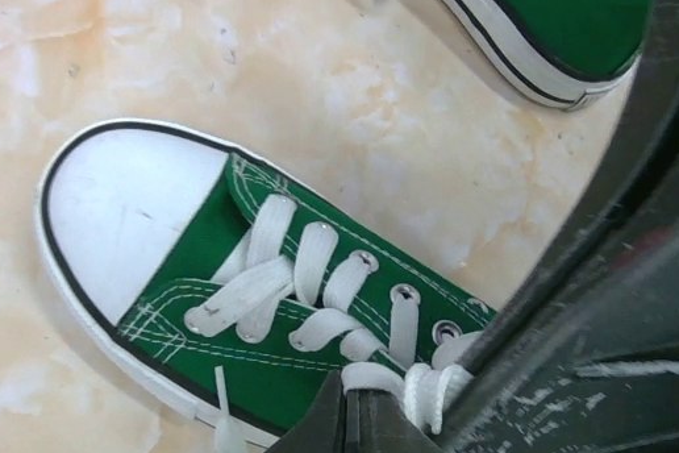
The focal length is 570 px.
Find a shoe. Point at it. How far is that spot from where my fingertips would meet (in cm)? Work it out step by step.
Where the fingertips would meet: pixel (356, 382), depth ≈ 14.9 cm
Shoe: pixel (213, 267), depth ≈ 18.3 cm
Forward = object depth − fingertip depth = 18.3 − 14.9 = 3.4 cm
Right of the fingertips ≈ -4.6 cm
Down from the fingertips ≈ -3.2 cm
Straight-line distance = √(forward² + right² + down²) = √(3.4² + (-4.6)² + (-3.2)²) = 6.6 cm
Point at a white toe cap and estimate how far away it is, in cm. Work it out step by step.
Pixel: (136, 177)
Opposite edges: (71, 270), (165, 133)
Size in the image = √((165 − 71)² + (270 − 133)²) = 166 px
Real size ≈ 5.5 cm
Depth = focal length × real size ÷ size in the image = 570 × 5.5 ÷ 166 = 18.9 cm
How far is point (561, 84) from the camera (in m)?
0.26
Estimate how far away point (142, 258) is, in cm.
18.2
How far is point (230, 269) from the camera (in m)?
0.18
